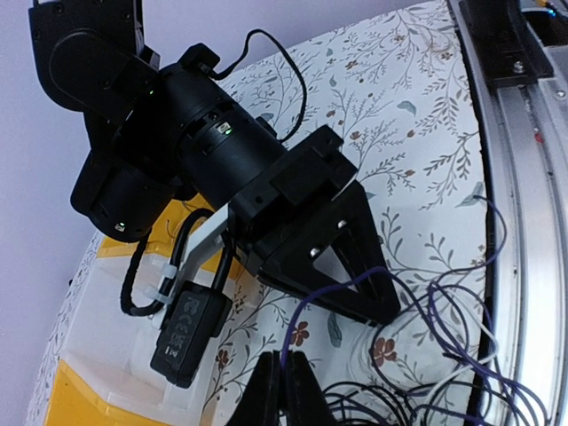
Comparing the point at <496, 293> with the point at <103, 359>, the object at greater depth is the point at <103, 359>.
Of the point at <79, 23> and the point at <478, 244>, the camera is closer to the point at <79, 23>.
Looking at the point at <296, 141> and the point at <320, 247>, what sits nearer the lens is the point at <320, 247>.
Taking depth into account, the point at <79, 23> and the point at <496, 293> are 26.2 centimetres apart.
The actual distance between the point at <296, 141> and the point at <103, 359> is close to 32.6 centimetres.
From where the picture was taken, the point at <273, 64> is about 50.7 centimetres away.
